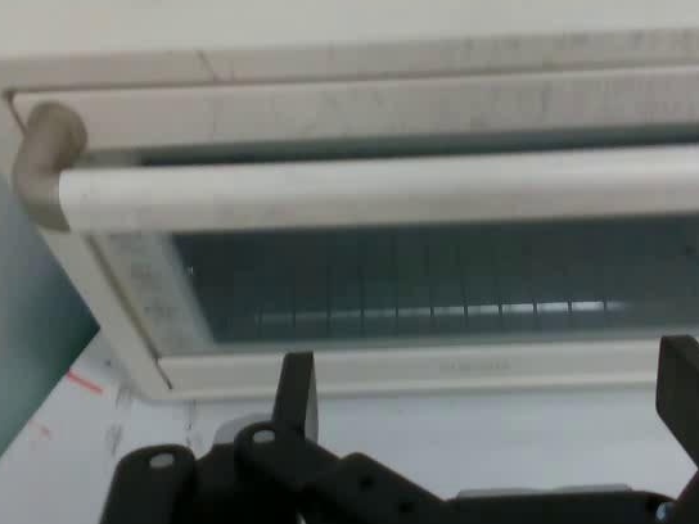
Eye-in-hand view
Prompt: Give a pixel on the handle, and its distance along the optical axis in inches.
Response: [407, 188], 10.5 inches

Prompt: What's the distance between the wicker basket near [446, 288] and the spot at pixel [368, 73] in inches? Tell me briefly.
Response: There isn't a wicker basket in this view.

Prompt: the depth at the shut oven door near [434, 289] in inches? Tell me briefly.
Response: From the viewpoint of this photo, the shut oven door near [434, 289] is 21.5 inches away.

